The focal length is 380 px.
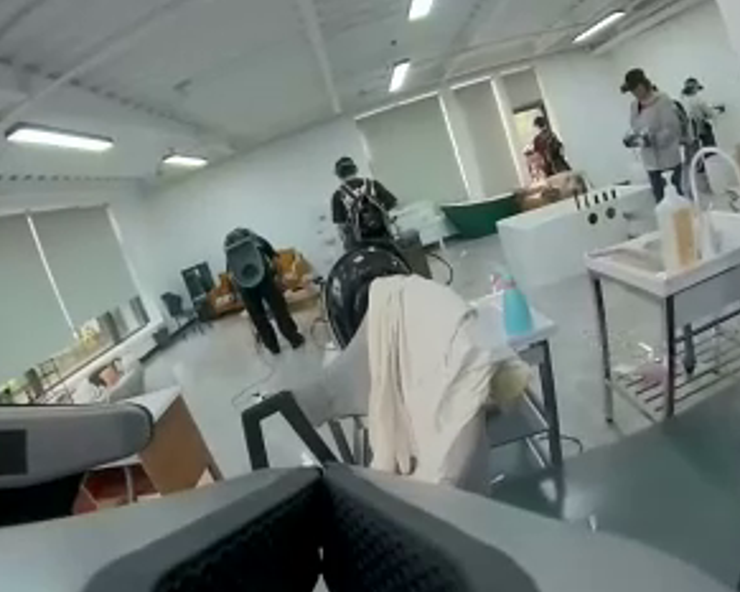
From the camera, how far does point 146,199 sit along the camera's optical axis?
16.709 ft

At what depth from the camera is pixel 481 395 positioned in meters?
0.504

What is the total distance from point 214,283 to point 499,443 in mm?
5096

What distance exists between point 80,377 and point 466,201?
18.755ft

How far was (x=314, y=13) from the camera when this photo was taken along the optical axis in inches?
96.54

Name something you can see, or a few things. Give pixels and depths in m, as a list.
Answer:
- clothing (423, 374): 0.623 m

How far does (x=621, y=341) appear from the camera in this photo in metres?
2.219

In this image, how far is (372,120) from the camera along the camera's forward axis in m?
5.352

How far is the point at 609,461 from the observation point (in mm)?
1089

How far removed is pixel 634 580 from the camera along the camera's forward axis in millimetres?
54

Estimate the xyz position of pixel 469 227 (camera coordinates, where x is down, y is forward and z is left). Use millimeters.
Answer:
(-1035, 5772, -1521)

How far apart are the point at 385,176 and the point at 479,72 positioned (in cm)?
214.0

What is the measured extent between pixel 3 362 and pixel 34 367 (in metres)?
0.419

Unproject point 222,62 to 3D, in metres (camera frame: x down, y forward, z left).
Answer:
(-2.148, 2.999, 1.312)

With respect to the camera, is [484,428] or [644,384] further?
[644,384]

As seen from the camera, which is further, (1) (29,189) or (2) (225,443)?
(1) (29,189)

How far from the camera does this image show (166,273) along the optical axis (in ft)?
17.469

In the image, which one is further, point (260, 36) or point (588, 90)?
point (588, 90)
